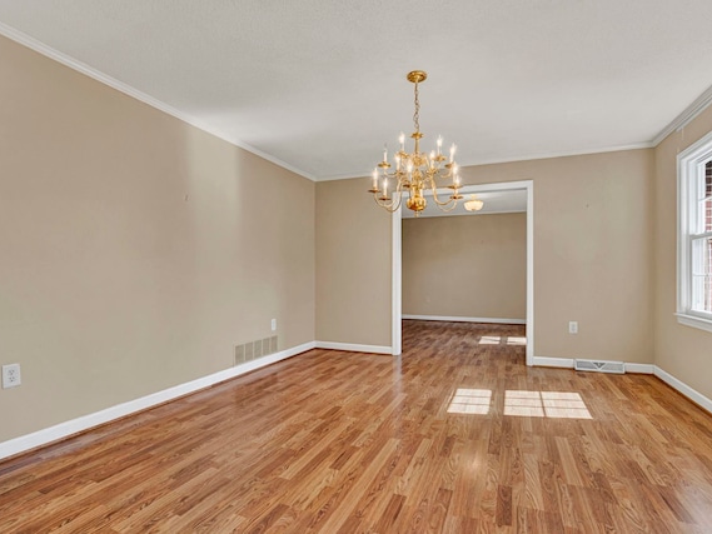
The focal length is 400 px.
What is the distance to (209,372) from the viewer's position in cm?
387

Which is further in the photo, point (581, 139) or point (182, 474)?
point (581, 139)

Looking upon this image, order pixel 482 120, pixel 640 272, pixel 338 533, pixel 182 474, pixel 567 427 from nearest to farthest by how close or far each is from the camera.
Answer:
1. pixel 338 533
2. pixel 182 474
3. pixel 567 427
4. pixel 482 120
5. pixel 640 272

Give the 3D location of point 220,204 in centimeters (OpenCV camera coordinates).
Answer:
(-137, -64, 404)

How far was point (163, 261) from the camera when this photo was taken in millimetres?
3374

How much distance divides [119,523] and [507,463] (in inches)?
78.8

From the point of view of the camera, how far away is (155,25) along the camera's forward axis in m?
2.26

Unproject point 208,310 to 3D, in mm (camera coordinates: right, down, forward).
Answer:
(-1435, 424, 3867)

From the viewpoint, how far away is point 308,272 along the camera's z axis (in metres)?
5.68

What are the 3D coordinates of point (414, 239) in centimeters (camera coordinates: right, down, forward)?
(140, -66, 953)

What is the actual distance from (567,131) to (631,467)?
3.08 m

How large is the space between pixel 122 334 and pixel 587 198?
4894 mm

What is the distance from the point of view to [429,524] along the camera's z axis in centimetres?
175

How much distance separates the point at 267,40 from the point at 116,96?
139 centimetres

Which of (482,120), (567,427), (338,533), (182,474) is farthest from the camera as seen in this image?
(482,120)

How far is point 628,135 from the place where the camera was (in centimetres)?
415

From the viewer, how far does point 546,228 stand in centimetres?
478

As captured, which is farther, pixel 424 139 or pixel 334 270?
pixel 334 270

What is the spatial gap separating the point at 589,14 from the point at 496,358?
13.4 ft

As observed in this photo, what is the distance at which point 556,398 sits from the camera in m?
3.57

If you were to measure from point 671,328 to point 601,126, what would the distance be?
2.09 meters

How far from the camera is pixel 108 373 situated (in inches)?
114

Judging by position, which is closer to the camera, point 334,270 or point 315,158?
point 315,158
